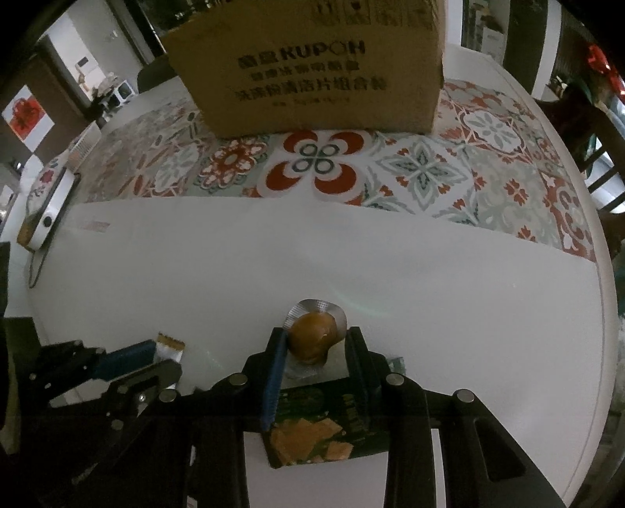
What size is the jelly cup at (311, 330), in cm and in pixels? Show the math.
Real size ~ 3.5 cm
Edges: (292, 356), (332, 303)
Size in pixels = sqrt((332 - 292)**2 + (356 - 303)**2) = 66 px
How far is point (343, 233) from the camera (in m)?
0.158
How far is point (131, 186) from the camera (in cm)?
25.2
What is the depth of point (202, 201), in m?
0.198
